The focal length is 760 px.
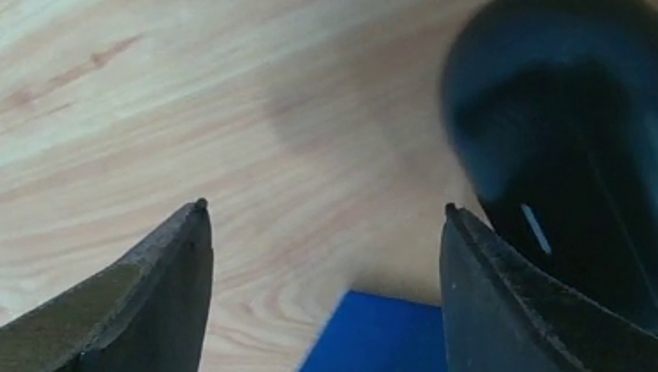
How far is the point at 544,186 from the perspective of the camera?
0.121m

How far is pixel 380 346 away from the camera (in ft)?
0.571

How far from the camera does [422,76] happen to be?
0.141 metres

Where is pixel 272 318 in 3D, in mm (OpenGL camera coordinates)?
(-16, -36, -215)

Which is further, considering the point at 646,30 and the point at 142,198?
the point at 142,198

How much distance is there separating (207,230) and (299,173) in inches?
1.55

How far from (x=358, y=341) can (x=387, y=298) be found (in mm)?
14

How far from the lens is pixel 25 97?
8.12 inches

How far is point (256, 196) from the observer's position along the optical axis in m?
0.185

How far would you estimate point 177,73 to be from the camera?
0.172 meters

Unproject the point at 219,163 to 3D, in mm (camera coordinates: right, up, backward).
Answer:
(-26, 6, -184)

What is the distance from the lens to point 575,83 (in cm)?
11.0

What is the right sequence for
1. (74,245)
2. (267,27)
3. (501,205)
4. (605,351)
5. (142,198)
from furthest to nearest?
1. (74,245)
2. (142,198)
3. (267,27)
4. (501,205)
5. (605,351)

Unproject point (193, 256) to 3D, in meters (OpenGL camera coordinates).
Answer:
(-0.022, -0.011, -0.126)

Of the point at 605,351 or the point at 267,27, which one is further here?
the point at 267,27

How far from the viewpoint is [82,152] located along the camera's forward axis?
20.9 centimetres

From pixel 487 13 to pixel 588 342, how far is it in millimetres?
57

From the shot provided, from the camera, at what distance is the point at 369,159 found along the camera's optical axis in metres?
0.161

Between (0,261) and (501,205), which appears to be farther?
(0,261)

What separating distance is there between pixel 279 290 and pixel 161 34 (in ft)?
0.250

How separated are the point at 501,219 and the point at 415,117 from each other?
29 mm

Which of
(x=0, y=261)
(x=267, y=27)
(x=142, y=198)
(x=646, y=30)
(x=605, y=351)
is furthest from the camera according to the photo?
(x=0, y=261)

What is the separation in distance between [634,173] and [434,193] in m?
0.052
